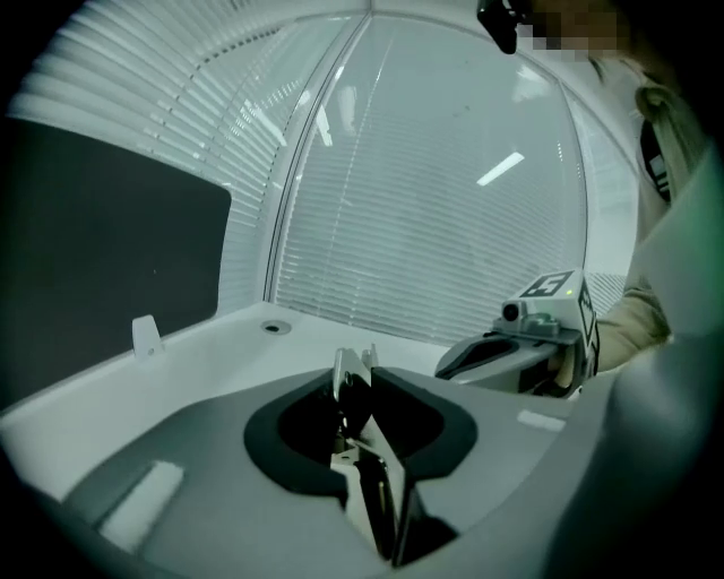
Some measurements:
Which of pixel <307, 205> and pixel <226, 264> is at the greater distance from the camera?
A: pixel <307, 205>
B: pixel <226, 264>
A

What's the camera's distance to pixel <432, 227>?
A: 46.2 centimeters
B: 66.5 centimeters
A

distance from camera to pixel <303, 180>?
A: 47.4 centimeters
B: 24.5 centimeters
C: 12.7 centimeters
A

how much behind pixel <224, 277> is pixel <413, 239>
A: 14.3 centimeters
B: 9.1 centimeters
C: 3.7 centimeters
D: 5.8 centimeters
A

